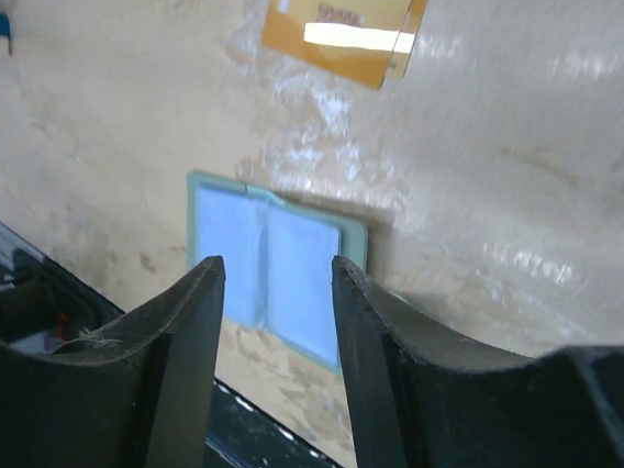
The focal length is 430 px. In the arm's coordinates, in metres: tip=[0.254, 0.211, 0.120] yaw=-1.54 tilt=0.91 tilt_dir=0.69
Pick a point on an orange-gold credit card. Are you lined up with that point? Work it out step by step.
Orange-gold credit card: at (336, 12)
Where the gripper would land if lowered straight down: (403, 214)
Offset right in the picture ≈ -0.042 m
Offset up in the picture ≈ 0.106 m
Picture right, in the arm's axes = (cos(yaw), sin(yaw)) = (cos(-1.54), sin(-1.54)) = (0.031, -1.000)
Picture up, in the arm's axes = (-sin(yaw), cos(yaw)) = (1.000, 0.031)
Move = offset right × picture right + offset up × picture up = -0.042 × (0.031, -1.000) + 0.106 × (1.000, 0.031) = (0.105, 0.045) m
New position = tip + move = (0.254, 0.211) + (0.105, 0.045) = (0.359, 0.256) m
Length of the move = √(0.105² + 0.045²) = 0.114 m
Lined up (within 0.02 m)? 0.114 ≥ 0.02, so no
